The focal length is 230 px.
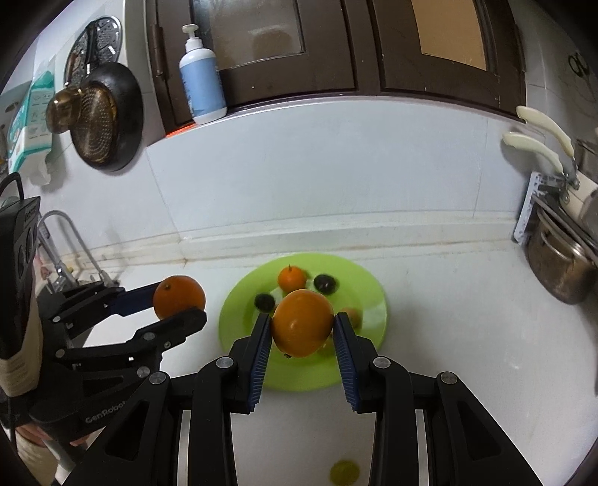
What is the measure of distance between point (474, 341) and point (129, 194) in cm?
62.7

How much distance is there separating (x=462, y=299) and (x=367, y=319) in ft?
0.505

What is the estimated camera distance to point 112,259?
459 millimetres

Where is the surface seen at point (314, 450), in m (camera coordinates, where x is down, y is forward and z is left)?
(0.185, 0.162, -0.011)

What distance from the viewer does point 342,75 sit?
0.279 metres

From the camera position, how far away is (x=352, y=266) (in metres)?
0.329

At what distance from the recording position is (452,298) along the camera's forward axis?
0.905ft

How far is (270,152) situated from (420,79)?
0.286 meters

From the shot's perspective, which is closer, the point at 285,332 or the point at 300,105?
the point at 285,332

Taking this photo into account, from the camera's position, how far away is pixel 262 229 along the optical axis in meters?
0.397

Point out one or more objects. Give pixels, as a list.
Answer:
- small green fruit (344, 471)
- hanging pan (101, 120)
- faucet (80, 238)

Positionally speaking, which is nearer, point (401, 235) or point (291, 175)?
point (291, 175)

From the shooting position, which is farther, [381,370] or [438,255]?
[438,255]

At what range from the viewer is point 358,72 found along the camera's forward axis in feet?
0.892

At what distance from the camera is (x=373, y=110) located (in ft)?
0.856

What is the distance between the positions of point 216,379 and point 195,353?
244mm

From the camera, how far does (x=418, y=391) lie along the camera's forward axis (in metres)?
0.064

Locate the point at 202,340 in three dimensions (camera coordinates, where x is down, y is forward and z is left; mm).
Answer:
(115, 282, 137)
